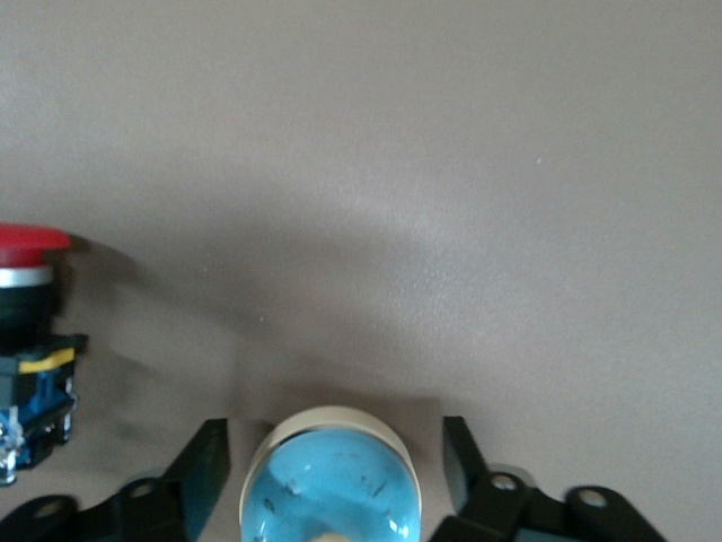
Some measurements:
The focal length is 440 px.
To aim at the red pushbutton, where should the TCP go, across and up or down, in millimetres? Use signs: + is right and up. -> [-88, +72]
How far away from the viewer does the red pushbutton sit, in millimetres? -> 126
